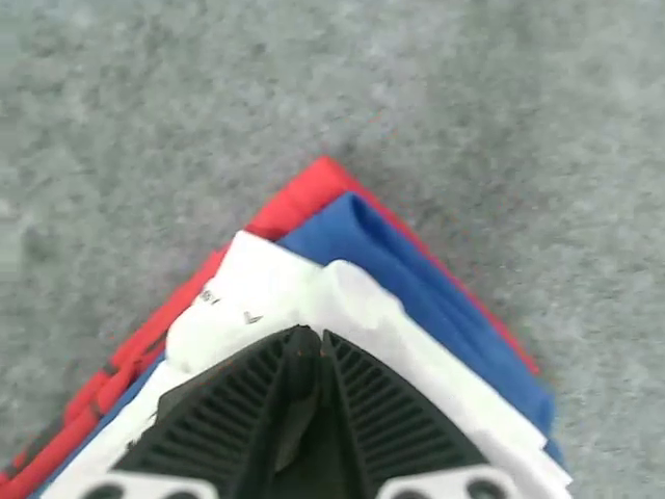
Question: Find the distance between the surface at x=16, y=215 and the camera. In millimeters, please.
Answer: approx. 155 mm

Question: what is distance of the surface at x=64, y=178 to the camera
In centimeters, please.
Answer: approx. 15.7 cm

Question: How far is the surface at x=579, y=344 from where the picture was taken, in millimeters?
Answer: approx. 237 mm

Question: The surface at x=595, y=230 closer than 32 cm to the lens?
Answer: yep

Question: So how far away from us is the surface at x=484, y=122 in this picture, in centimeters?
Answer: approx. 19.9 cm

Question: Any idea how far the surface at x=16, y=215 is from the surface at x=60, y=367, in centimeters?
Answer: approx. 5.5 cm

